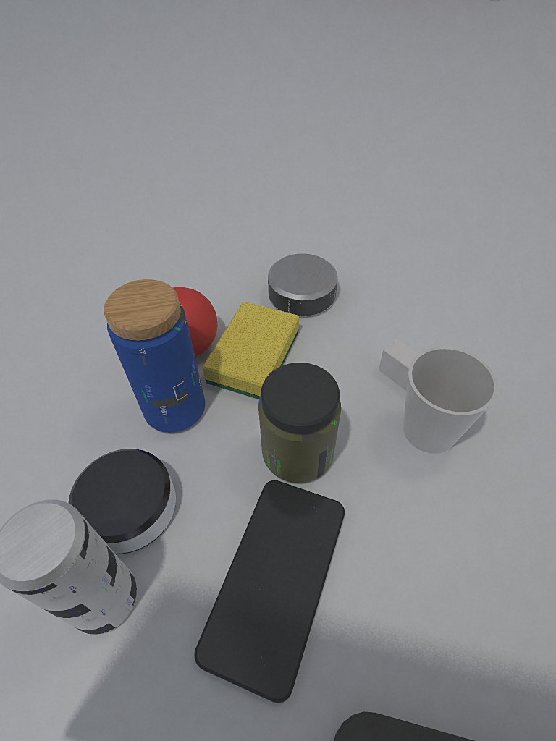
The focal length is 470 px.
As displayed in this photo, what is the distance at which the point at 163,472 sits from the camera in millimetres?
409

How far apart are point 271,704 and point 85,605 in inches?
5.87

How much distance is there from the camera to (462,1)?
1382mm

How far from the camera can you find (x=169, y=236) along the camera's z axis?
680mm

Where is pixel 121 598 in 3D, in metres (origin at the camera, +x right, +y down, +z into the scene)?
(-0.114, 0.166, 0.345)

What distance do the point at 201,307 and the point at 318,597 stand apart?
0.294 m

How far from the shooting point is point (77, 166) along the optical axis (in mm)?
810

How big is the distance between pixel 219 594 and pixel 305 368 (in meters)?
0.192

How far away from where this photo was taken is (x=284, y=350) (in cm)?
51.6

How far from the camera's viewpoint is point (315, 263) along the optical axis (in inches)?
22.95

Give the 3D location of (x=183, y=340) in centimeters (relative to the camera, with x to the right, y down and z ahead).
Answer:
(-7.8, -2.5, 39.2)

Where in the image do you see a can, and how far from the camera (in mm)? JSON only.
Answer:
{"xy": [125, 498], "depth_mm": 393}

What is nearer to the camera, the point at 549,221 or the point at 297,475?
the point at 297,475

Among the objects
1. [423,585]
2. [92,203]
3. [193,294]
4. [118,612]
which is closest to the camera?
[118,612]

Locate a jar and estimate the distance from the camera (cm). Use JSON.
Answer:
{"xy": [156, 353], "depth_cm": 37.7}

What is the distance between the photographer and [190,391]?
43.8 cm

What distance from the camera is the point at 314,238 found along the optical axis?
67.2 centimetres

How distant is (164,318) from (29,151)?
69.5cm
